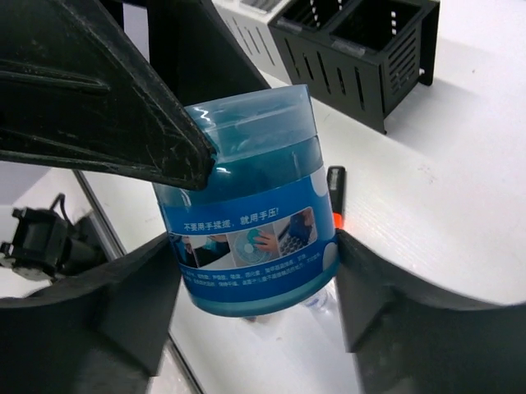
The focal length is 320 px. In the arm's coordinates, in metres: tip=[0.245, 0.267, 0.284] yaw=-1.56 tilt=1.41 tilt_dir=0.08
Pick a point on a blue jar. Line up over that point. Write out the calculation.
Blue jar: at (246, 205)
Where the gripper would land: (257, 236)
Gap right in the picture ≈ 0.018 m (measured in the arm's xy plane; from this camera angle, the point appears left of the landing spot)
Gap up in the picture ≈ -0.013 m (measured in the arm's xy plane; from this camera angle, the point appears above the landing spot)
Picture right, in the arm's axes = (cos(yaw), sin(yaw)) = (cos(-1.56), sin(-1.56)) = (0.011, -1.000)
Picture up, in the arm's axes = (-sin(yaw), cos(yaw)) = (1.000, 0.011)
Move = gap right * picture right + gap up * picture up = 0.018 * (0.011, -1.000) + (-0.013) * (1.000, 0.011) = (-0.013, -0.018) m
New position = tip + move = (0.245, 0.267) + (-0.013, -0.018) = (0.232, 0.249) m
Distance to move = sqrt((-0.013)^2 + (-0.018)^2) = 0.022 m
Already lined up (within 0.02 m)? 0.022 >= 0.02, so no
